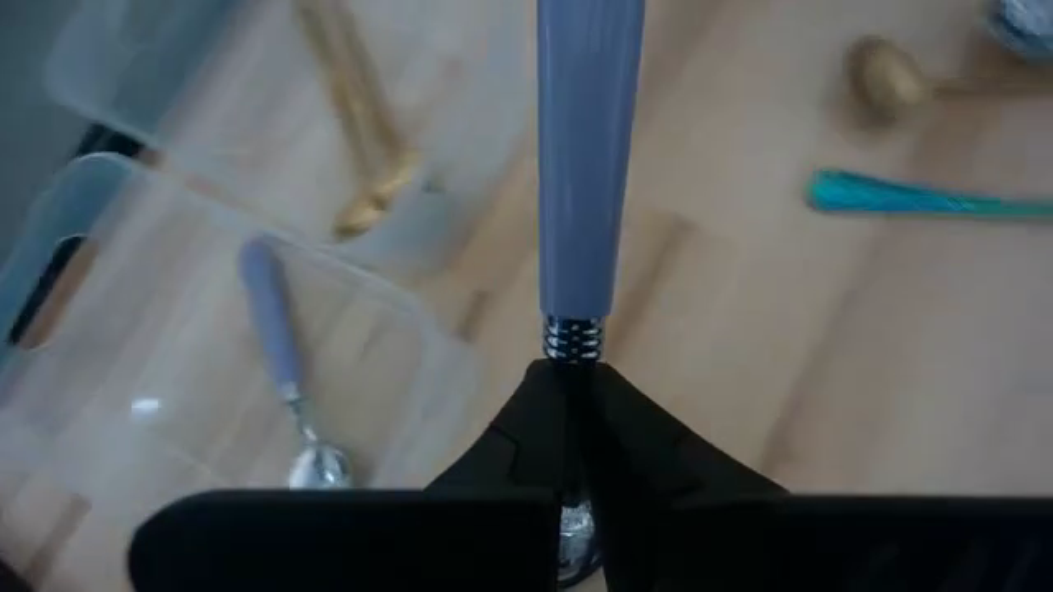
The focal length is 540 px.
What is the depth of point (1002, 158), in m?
0.226
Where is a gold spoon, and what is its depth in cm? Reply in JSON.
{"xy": [894, 87], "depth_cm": 22.6}
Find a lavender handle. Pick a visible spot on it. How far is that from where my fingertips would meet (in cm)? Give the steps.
Where the fingertips would meet: at (579, 394), depth ≈ 11.0 cm
Lavender handle: at (589, 30), depth ≈ 7.9 cm
Forward = object depth - fingertip depth = 7.9 - 11.0 = -3.1 cm
Right of the fingertips ≈ -0.1 cm
Down from the fingertips ≈ -5.9 cm
Distance = sqrt(forward^2 + right^2 + down^2) = sqrt((-3.1)^2 + (-0.1)^2 + (-5.9)^2) = 6.7 cm
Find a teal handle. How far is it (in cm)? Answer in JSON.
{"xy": [846, 191], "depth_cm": 23.3}
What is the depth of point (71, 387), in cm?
29.3
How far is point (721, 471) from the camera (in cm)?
6.3
